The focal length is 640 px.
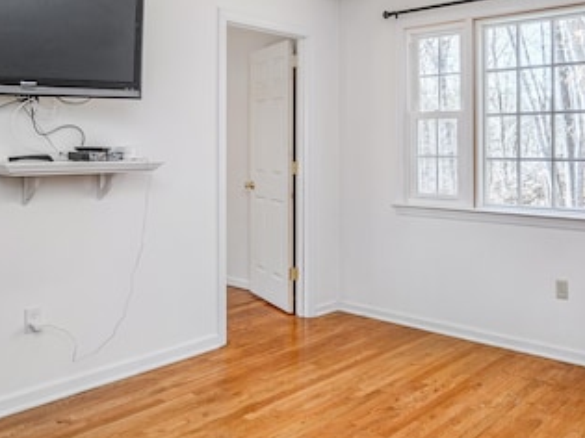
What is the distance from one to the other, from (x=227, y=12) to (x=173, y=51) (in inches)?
20.7

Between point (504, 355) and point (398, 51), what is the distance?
7.34ft

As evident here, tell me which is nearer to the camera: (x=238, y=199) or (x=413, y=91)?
(x=413, y=91)

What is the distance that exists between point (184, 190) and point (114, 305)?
78cm

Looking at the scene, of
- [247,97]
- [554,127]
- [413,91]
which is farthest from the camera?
[247,97]

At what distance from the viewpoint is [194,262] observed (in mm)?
4094

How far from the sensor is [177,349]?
159 inches

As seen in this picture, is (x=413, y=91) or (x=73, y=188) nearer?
(x=73, y=188)

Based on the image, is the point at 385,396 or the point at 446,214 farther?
the point at 446,214

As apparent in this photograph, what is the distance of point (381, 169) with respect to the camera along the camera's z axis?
4.80 m

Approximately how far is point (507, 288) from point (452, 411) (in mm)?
1201

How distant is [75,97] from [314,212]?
214 centimetres

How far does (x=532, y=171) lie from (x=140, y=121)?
2464 millimetres

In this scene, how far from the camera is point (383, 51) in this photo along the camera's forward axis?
4683 mm

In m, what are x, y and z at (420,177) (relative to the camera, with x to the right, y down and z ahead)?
(0.95, -0.32, 4.65)

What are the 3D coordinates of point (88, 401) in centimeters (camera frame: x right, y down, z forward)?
(-103, 91, 346)

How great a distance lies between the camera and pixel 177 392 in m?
3.54

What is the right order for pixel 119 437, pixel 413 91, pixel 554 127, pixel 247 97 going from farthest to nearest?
pixel 247 97
pixel 413 91
pixel 554 127
pixel 119 437

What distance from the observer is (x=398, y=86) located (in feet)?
15.2

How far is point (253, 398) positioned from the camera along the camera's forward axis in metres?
3.45

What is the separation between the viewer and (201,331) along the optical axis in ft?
13.7

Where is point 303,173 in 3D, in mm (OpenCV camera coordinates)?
(89, -355, 4828)

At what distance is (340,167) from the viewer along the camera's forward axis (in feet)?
16.7
